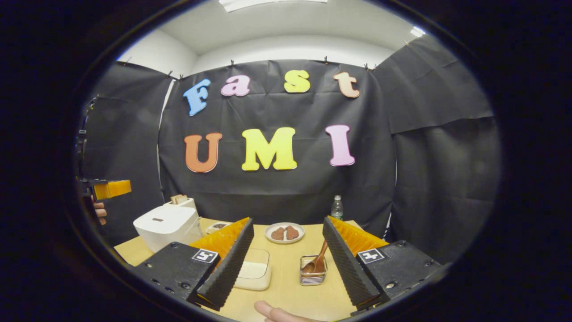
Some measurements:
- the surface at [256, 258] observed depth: 18 inches
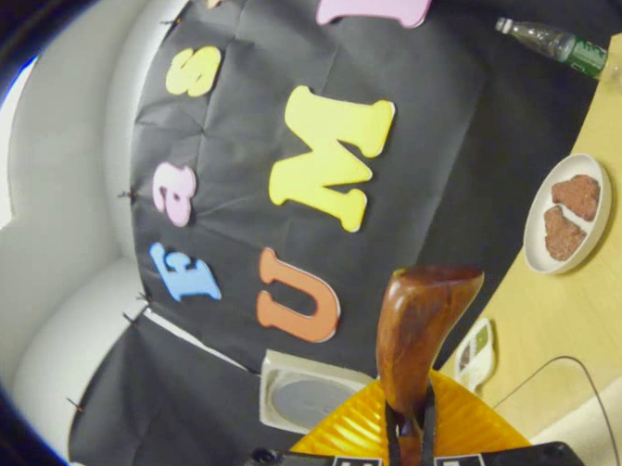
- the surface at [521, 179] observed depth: 21 inches
